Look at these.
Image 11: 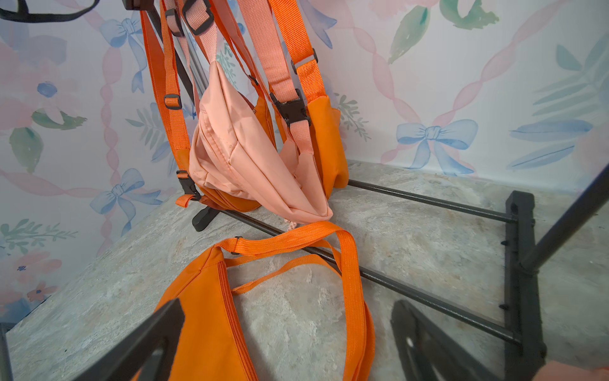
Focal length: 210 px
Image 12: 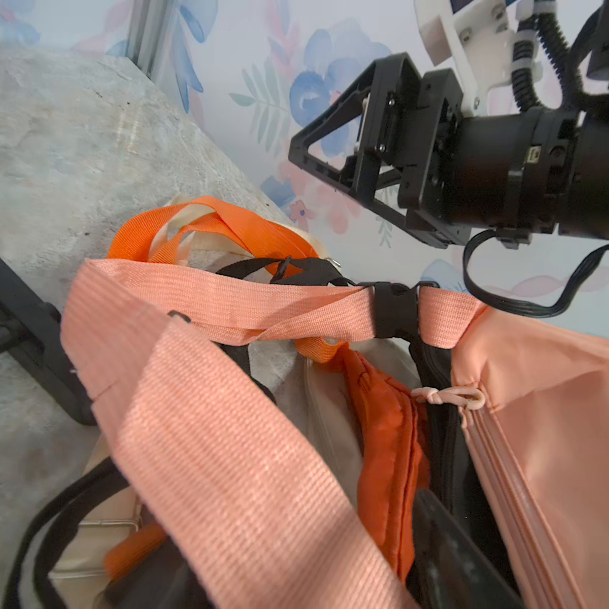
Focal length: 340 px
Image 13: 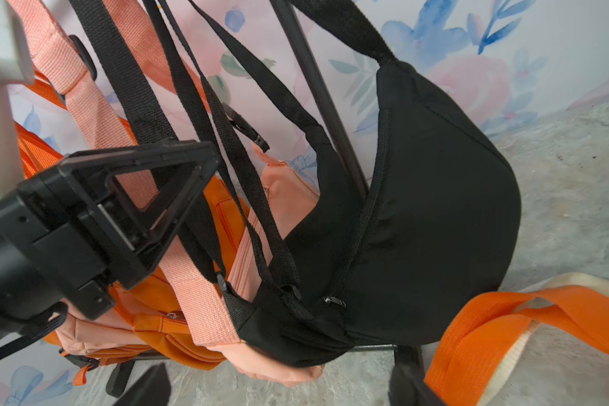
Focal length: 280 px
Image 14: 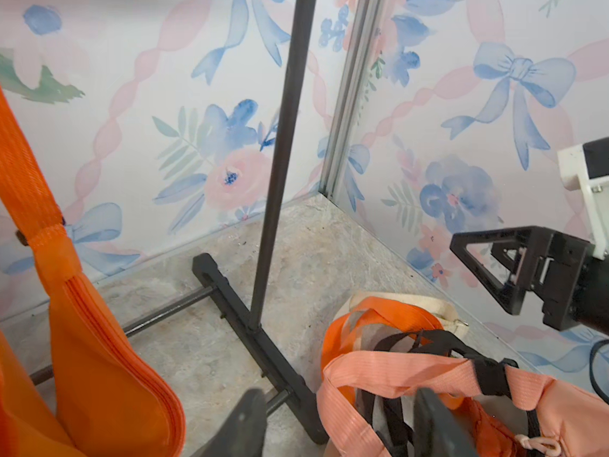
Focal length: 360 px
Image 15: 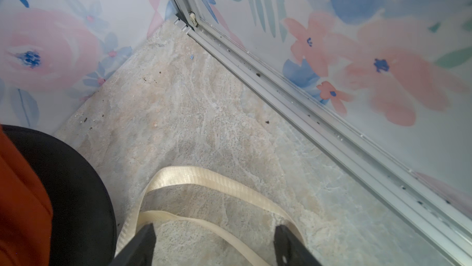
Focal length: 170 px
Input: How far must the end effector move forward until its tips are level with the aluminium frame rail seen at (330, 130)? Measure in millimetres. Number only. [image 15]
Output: 147
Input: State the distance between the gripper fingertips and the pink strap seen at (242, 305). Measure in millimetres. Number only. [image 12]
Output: 182
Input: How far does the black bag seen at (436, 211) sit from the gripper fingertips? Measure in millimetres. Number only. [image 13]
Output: 259
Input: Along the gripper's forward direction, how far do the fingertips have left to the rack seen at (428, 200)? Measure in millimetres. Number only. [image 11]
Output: 301
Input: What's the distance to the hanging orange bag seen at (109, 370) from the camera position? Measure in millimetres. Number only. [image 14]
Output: 299
